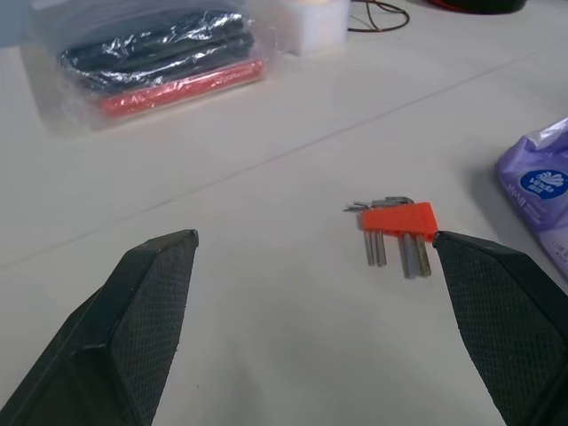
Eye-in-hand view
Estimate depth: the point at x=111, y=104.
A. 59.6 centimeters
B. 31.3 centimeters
B. 31.3 centimeters
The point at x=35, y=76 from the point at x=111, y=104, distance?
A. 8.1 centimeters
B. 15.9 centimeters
B. 15.9 centimeters
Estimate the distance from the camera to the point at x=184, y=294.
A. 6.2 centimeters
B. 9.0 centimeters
B. 9.0 centimeters
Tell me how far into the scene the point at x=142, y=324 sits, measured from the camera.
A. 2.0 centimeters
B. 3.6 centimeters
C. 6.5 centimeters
C. 6.5 centimeters
